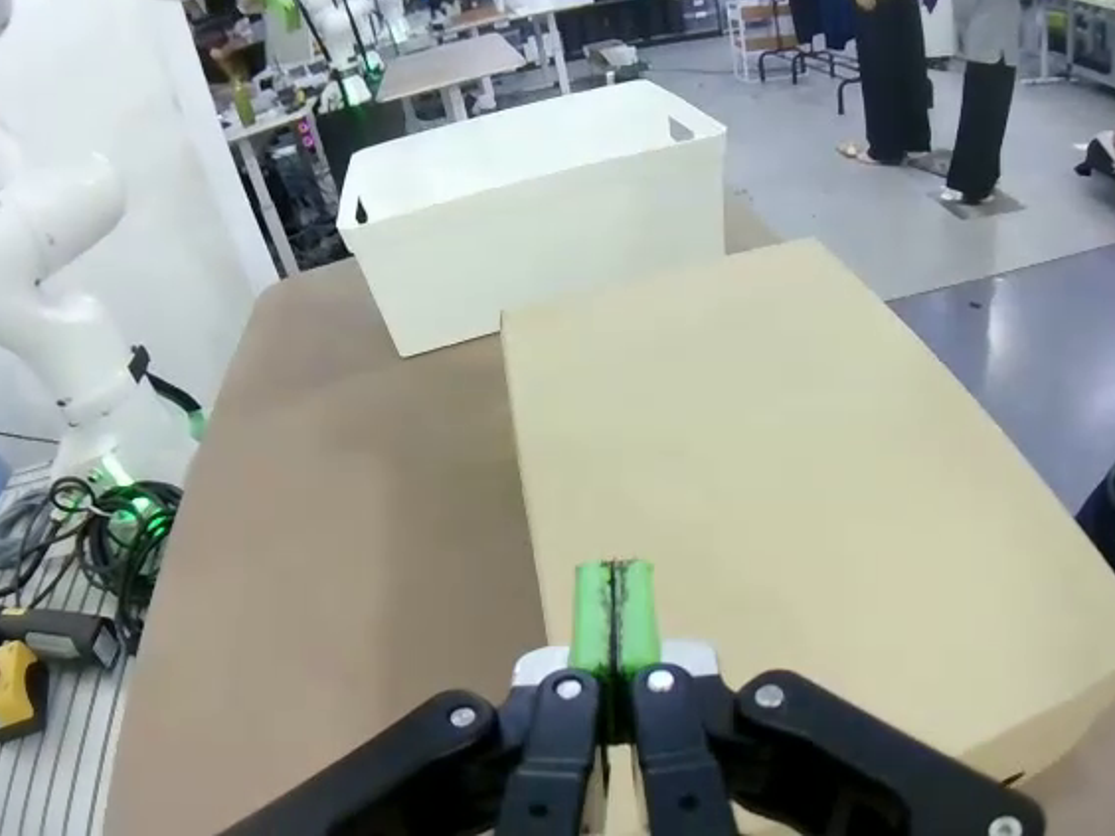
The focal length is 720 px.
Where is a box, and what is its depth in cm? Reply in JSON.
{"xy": [584, 192], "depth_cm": 60.1}
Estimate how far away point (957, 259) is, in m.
2.405
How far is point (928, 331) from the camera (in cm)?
210.3
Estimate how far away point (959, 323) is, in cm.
210.0
